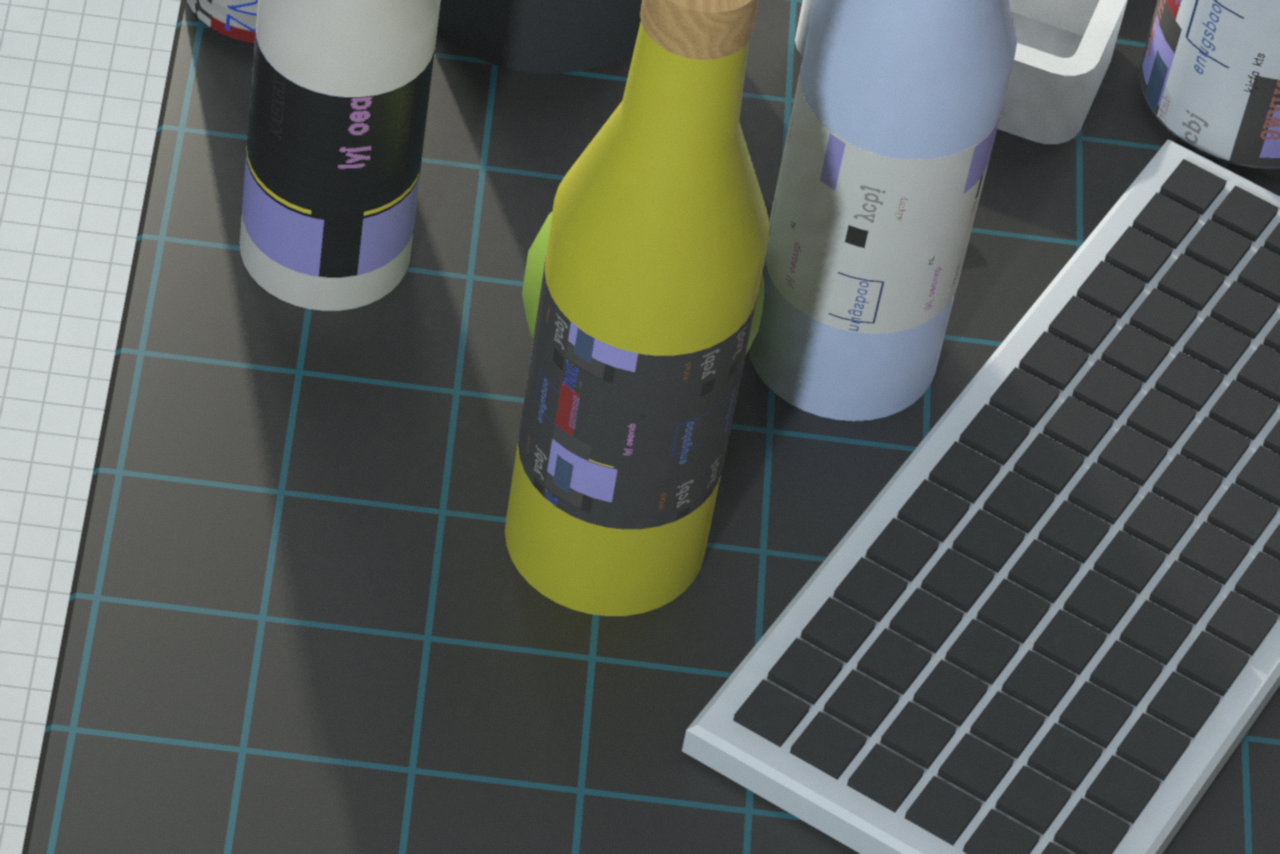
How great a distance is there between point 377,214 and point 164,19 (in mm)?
1328

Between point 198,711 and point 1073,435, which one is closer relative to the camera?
point 198,711

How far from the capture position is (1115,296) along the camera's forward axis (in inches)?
55.68

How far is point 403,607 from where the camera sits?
1.321m

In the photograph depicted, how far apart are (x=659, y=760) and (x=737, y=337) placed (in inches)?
5.07

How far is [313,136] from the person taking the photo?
1.338 metres

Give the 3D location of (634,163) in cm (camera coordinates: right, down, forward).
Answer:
(-0.1, -7.0, 120.9)

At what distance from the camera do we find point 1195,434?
1.380 meters

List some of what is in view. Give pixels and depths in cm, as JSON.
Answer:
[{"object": "keyboard", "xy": [1052, 566], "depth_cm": 133.8}]

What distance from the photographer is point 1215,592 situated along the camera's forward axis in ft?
4.394

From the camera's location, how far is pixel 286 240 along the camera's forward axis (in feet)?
4.510

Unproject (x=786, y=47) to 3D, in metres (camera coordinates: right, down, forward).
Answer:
(0.048, -0.125, 1.495)

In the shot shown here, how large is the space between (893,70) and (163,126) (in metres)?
0.272

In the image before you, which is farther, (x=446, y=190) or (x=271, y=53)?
(x=446, y=190)

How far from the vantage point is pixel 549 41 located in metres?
1.463

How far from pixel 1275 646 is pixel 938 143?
0.181m

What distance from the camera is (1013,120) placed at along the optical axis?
1477 mm
